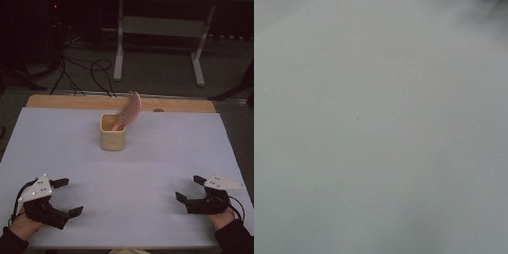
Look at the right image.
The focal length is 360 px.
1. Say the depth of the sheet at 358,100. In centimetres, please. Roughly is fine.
The sheet at 358,100 sits about 23 centimetres away.
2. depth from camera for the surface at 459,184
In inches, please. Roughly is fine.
I'd estimate 8 inches.
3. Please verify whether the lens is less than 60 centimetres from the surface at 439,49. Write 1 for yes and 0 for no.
1
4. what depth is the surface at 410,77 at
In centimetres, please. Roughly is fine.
That's 26 centimetres.
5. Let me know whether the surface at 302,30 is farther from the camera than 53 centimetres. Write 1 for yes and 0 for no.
0
